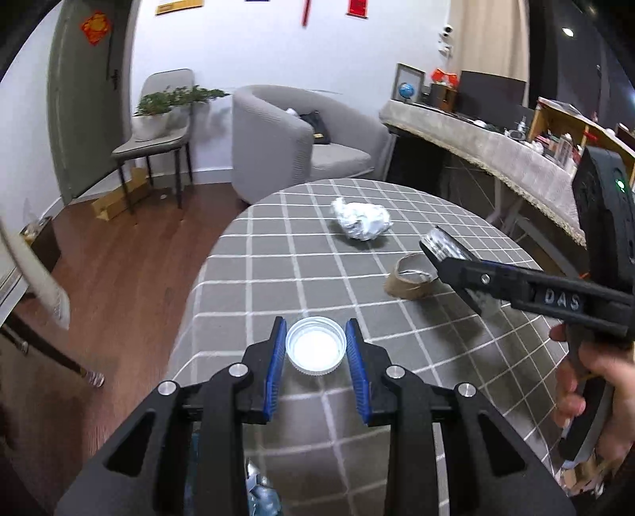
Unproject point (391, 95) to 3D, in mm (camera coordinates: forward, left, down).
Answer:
(1349, -529, -1174)

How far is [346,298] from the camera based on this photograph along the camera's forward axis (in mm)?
191

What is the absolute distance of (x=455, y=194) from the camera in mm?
1444

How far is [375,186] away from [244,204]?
1.077 metres

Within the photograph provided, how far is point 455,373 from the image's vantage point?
0.144 meters

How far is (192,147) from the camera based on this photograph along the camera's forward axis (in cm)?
131.4

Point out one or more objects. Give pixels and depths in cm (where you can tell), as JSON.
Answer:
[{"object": "white plastic lid", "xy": [315, 351], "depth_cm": 12.0}, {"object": "round checked table", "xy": [277, 258], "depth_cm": 21.7}, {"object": "brown cardboard ring", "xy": [410, 278]}, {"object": "long cloth-covered counter", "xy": [496, 151], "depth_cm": 70.3}, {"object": "grey armchair", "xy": [294, 147], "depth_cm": 76.9}, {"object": "crumpled white paper ball", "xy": [360, 218], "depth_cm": 22.8}]

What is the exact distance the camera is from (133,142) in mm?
903

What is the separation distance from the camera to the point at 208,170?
4.715ft

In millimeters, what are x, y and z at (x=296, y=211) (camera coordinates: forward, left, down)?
(285, 22, -61)

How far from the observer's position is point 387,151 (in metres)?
1.402

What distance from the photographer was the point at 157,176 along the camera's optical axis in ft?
4.381

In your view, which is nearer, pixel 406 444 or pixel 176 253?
pixel 406 444

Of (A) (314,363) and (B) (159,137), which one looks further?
(B) (159,137)

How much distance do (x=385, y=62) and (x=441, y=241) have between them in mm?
1721

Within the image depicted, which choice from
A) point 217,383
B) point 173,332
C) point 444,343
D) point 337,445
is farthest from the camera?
point 173,332

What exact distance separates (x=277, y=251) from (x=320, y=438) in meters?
0.162

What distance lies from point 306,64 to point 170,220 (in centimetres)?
122.7
